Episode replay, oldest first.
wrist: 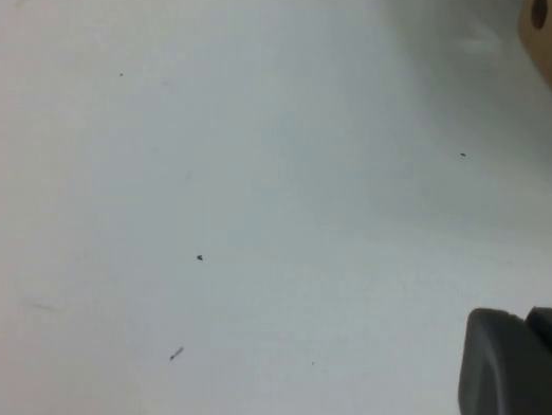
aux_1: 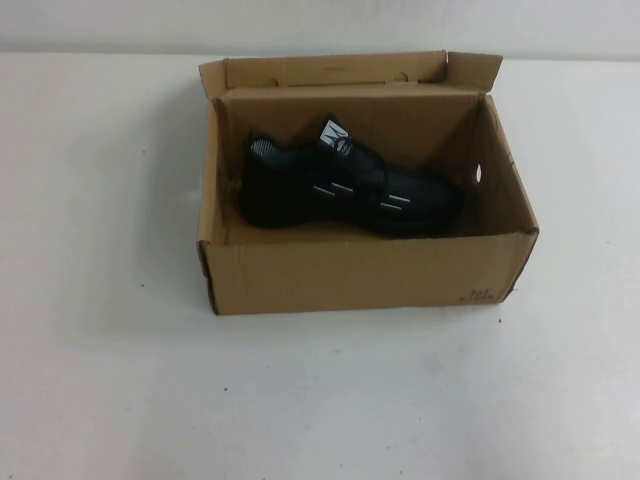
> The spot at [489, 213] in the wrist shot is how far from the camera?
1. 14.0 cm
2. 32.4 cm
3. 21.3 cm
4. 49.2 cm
2
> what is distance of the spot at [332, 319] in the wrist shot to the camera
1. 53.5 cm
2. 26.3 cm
2
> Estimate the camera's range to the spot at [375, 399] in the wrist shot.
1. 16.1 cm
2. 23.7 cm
2
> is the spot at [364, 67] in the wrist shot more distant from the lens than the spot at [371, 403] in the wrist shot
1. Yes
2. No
1
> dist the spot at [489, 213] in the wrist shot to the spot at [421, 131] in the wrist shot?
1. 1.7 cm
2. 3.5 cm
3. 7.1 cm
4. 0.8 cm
3
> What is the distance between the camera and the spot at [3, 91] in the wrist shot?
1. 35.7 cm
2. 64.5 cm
1
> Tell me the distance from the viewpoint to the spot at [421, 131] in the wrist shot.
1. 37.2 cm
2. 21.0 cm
1
